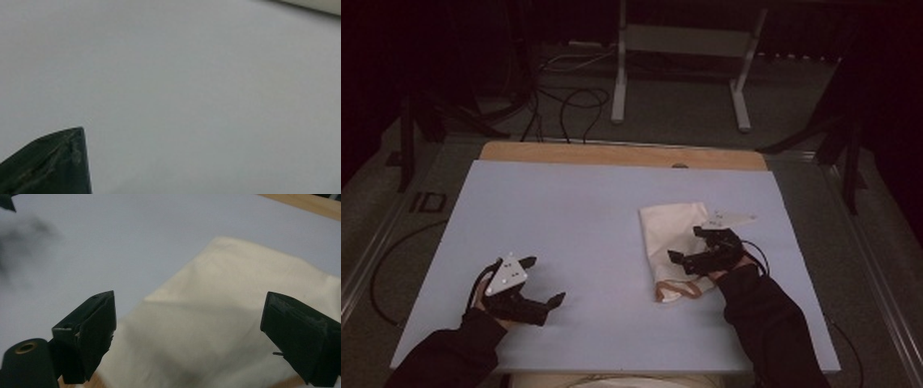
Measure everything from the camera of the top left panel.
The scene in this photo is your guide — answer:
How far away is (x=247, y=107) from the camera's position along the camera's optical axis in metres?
0.187

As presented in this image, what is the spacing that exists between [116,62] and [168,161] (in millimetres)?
96

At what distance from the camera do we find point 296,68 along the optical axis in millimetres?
210

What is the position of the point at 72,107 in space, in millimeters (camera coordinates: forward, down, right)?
(205, 7, -57)

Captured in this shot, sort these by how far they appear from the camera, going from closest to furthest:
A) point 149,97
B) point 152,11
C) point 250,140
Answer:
point 250,140
point 149,97
point 152,11

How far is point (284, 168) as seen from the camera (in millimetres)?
152

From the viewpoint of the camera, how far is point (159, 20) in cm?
27.4

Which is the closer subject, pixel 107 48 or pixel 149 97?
pixel 149 97

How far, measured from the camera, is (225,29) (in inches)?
10.03

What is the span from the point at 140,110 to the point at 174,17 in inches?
4.37

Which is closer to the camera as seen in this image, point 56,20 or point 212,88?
point 212,88

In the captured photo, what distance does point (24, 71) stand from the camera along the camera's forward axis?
23.9 cm

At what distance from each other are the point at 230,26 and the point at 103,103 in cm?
11.8

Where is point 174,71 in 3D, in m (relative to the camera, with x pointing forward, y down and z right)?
(0.220, -0.016, 0.004)

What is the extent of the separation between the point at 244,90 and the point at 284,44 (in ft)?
0.201

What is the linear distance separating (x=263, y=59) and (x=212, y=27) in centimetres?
5.6

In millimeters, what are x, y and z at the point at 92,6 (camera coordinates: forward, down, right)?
(303, -77, -65)

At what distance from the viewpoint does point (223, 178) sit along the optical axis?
153 millimetres

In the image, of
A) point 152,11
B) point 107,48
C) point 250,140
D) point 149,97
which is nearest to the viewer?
point 250,140

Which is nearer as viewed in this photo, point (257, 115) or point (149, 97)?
point (257, 115)

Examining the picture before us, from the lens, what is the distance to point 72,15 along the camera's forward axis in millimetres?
293

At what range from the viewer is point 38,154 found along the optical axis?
7.7 cm
